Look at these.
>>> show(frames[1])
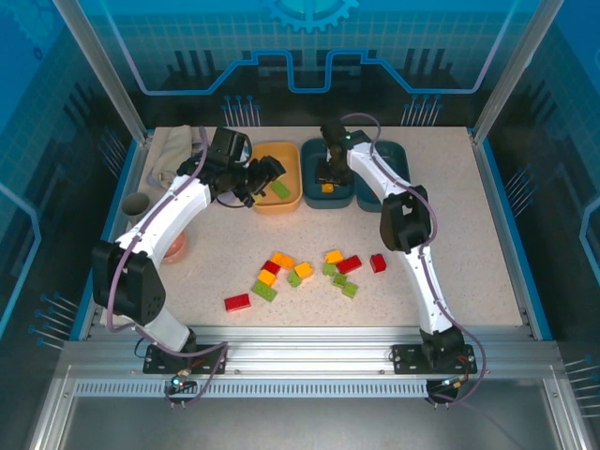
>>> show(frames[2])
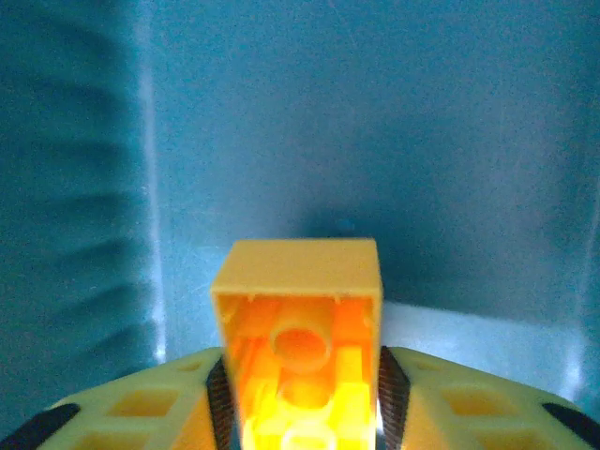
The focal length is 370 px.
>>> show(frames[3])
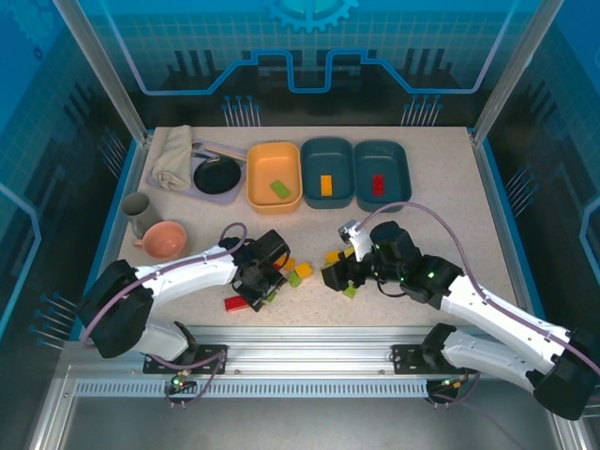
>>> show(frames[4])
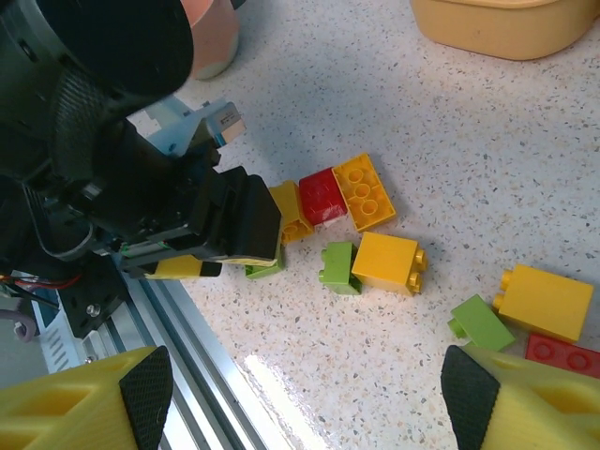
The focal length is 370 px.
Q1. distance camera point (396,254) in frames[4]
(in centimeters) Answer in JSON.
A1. {"value_cm": 24}

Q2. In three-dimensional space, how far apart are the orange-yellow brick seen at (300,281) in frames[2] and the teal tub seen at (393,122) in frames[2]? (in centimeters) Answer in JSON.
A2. {"value_cm": 5}

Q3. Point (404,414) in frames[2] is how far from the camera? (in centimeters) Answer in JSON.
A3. {"value_cm": 7}

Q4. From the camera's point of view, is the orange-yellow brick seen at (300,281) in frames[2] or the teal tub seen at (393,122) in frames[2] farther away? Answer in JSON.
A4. {"value": "teal tub"}

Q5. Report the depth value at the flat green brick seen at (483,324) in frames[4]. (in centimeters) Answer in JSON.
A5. {"value_cm": 21}

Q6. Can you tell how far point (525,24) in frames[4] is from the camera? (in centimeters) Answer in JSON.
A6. {"value_cm": 25}

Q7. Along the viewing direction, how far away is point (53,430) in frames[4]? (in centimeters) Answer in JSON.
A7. {"value_cm": 6}

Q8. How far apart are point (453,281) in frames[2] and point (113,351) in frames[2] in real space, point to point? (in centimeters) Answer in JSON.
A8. {"value_cm": 11}

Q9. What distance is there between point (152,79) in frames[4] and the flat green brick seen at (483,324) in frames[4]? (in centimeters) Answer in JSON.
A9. {"value_cm": 20}

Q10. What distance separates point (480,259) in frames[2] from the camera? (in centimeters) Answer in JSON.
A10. {"value_cm": 10}

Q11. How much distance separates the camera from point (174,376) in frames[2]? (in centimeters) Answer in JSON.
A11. {"value_cm": 7}

